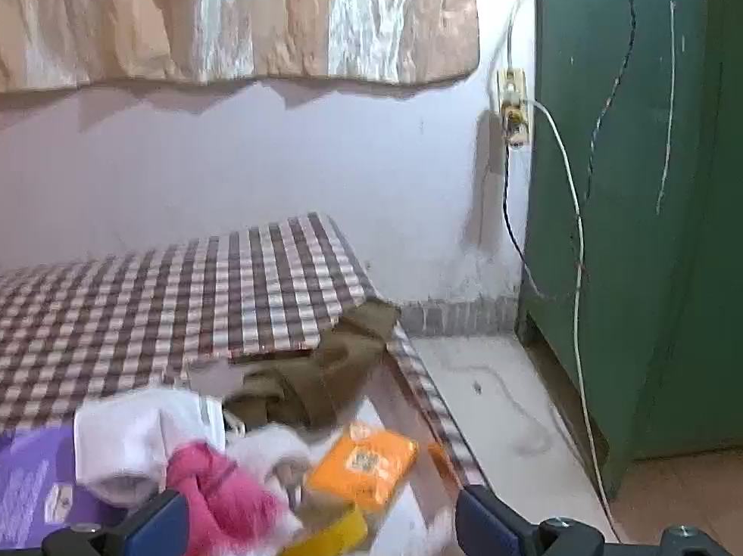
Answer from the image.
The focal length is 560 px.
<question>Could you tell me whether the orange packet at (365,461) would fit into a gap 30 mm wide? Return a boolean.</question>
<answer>False</answer>
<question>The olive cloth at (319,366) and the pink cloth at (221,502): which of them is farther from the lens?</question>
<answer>The olive cloth is further away.</answer>
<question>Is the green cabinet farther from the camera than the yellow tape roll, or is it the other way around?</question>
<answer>I'd go with the green cabinet.</answer>
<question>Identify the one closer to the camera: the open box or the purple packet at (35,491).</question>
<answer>That's the purple packet.</answer>
